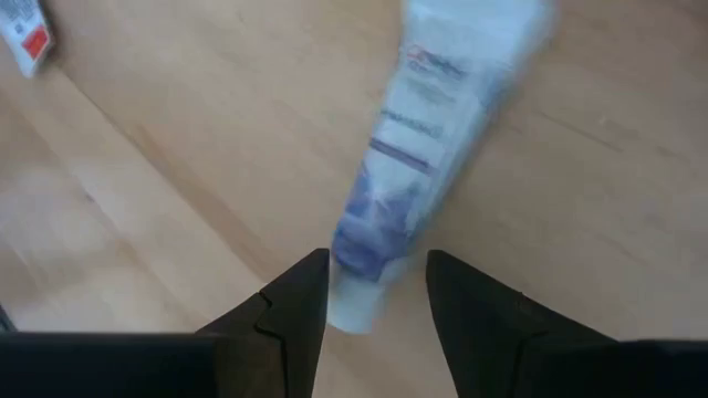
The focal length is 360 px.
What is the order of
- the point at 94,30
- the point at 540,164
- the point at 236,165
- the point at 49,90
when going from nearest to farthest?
the point at 540,164, the point at 236,165, the point at 94,30, the point at 49,90

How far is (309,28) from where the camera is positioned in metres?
0.121

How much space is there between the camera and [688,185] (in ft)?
0.268

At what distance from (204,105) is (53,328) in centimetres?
20.9

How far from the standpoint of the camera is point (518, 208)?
0.324 ft

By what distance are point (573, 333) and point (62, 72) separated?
25.3cm

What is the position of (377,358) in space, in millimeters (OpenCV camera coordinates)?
(9, 55, 126)

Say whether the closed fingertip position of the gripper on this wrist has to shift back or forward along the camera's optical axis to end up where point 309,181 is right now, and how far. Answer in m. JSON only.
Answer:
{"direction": "forward", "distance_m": 0.020}

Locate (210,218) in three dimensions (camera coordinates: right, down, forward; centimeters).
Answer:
(-6.1, 0.7, 15.5)

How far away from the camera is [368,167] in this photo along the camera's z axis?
98mm

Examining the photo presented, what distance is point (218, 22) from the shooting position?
13.9cm

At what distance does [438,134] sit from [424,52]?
0.86 inches

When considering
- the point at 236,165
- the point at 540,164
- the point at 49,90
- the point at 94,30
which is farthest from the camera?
the point at 49,90

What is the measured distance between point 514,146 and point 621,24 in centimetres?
3.5

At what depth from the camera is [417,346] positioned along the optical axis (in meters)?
0.118

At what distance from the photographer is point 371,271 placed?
0.100 m

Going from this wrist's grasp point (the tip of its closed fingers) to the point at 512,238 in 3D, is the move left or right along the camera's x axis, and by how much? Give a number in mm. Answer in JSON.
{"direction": "right", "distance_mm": 35}

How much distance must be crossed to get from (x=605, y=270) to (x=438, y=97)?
0.061 m

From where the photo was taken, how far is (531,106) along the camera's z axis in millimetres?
94

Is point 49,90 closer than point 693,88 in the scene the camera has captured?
No

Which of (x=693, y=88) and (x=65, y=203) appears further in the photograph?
(x=65, y=203)

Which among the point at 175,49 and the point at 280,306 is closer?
the point at 280,306

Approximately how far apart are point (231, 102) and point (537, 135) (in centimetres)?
10.9

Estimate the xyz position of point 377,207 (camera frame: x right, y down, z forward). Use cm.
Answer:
(0.7, 0.2, 9.5)

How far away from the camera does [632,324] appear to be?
0.295 ft

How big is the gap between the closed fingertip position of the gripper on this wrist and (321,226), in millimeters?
31

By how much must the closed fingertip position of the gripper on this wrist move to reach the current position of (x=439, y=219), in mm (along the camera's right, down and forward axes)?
(16, -13, 0)
